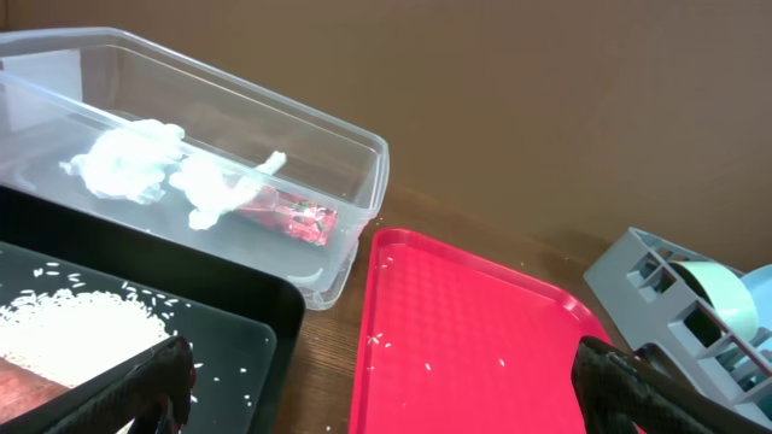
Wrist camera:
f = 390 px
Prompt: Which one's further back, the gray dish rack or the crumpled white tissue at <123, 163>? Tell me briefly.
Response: The gray dish rack is farther.

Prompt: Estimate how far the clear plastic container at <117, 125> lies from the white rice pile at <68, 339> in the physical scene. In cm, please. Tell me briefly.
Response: About 14.0cm.

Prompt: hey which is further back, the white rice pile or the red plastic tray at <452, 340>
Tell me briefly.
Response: It's the red plastic tray.

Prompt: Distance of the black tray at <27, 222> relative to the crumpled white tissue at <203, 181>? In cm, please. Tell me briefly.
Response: approx 11.5cm

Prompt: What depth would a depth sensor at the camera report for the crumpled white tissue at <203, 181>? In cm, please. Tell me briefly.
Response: About 29.4cm.

